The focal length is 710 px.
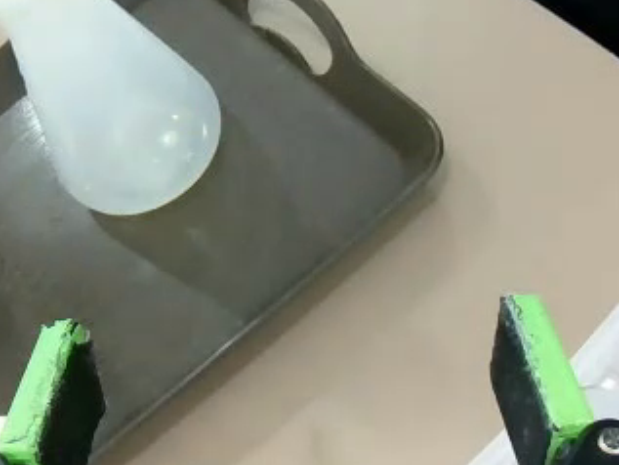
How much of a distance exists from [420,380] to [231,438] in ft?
0.320

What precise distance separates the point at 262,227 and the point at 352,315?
71 mm

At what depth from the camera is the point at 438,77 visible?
0.409 meters

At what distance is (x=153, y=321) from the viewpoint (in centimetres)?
37.5

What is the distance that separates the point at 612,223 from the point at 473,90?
11.3 cm

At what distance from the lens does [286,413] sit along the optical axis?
0.344 metres

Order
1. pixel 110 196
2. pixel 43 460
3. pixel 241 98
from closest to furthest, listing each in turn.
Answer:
1. pixel 43 460
2. pixel 110 196
3. pixel 241 98

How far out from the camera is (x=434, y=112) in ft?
1.311

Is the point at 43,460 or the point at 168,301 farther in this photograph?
the point at 168,301

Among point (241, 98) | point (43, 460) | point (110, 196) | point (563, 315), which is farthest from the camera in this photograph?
point (241, 98)

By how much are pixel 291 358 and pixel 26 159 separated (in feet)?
0.739

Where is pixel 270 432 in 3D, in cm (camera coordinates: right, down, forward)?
(-1.9, 9.9, 34.0)

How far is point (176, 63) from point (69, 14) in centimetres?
7.9

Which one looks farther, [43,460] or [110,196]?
[110,196]

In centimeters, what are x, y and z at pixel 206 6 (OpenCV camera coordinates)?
(-7.1, -15.4, 46.6)

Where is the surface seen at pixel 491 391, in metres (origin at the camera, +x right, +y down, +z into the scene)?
(0.087, 0.077, 0.328)

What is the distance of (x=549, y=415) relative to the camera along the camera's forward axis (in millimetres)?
102

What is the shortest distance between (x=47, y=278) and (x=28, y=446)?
32.2 centimetres

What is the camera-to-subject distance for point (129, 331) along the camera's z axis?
375 millimetres

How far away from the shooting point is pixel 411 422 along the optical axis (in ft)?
1.082

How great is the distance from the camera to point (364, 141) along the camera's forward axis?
0.397 meters

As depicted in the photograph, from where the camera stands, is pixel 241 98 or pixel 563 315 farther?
pixel 241 98

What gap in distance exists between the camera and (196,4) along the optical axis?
0.468 metres
